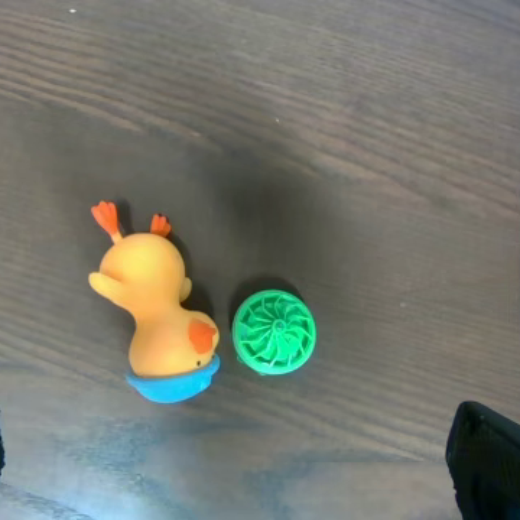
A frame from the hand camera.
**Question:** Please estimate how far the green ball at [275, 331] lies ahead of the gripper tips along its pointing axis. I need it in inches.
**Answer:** 6.4 in

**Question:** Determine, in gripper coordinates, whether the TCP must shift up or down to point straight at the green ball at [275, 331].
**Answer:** down

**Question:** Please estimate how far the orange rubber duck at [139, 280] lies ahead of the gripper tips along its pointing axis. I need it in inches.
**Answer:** 6.5 in

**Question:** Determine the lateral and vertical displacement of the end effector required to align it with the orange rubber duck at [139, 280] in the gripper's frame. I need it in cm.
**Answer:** left 4.5 cm / down 5.6 cm

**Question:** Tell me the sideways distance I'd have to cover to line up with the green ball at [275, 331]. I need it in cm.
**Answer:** right 3.4 cm

